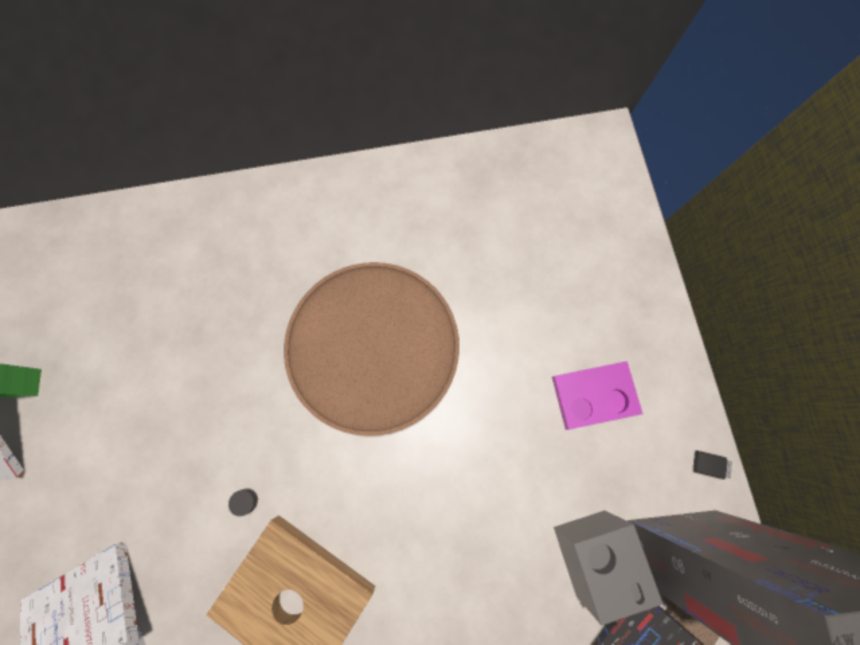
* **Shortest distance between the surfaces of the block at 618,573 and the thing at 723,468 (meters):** 0.106 m
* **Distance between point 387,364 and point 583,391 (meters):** 0.220 m
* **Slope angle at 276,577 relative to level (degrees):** 0 deg
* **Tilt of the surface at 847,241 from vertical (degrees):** 0 deg
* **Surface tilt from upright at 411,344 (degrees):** 90 deg
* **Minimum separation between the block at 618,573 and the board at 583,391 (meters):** 0.089 m
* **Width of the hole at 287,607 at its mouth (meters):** 0.031 m
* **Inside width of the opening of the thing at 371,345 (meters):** 0.187 m
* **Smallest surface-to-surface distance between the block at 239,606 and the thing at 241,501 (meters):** 0.025 m
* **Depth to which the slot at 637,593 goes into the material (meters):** 0.008 m
